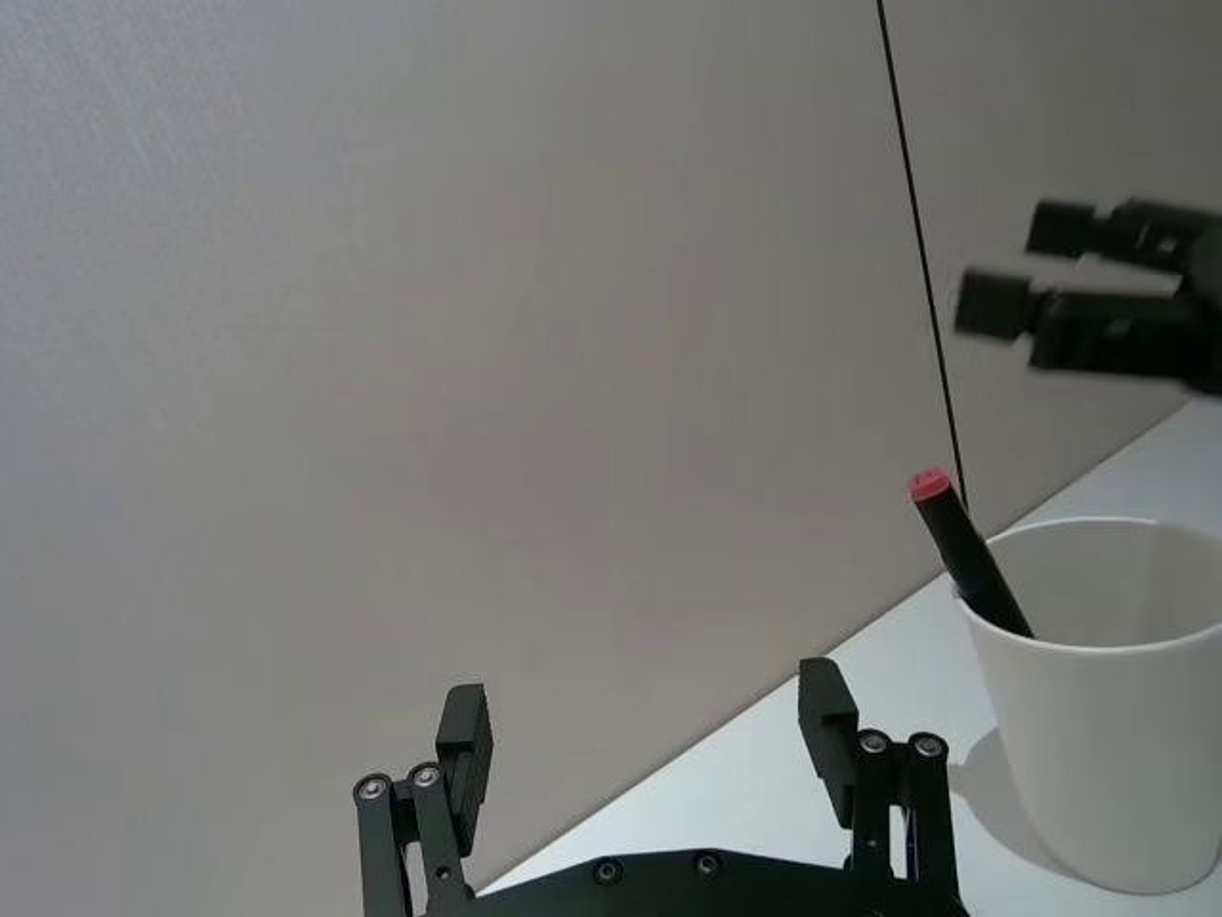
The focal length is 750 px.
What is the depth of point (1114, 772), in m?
0.246
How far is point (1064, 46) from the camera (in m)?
0.484
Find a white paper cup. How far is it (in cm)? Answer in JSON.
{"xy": [1104, 702], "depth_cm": 23.4}
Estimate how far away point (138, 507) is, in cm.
26.2
